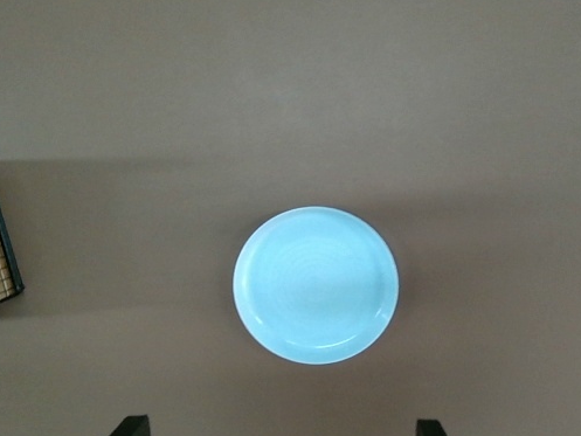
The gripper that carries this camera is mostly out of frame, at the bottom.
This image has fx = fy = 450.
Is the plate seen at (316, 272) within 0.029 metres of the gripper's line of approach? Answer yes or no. Yes.
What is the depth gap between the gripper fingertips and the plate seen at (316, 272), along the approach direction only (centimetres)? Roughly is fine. Looks like 37 centimetres.
